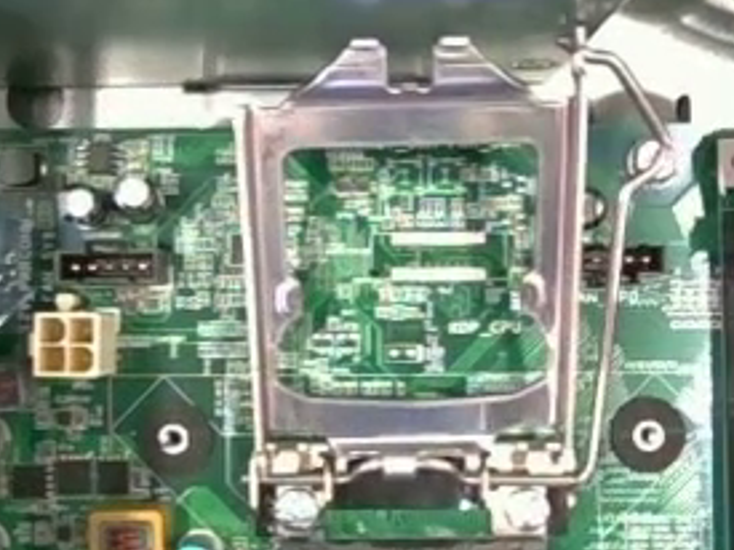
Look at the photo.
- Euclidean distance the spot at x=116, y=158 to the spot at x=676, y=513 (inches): 4
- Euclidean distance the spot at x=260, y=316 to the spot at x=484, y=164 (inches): 2
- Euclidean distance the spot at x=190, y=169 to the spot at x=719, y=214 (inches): 3
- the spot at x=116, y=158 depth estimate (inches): 7
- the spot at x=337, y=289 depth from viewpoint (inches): 7
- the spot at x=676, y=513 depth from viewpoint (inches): 7
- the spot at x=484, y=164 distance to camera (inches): 7
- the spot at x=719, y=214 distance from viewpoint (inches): 7
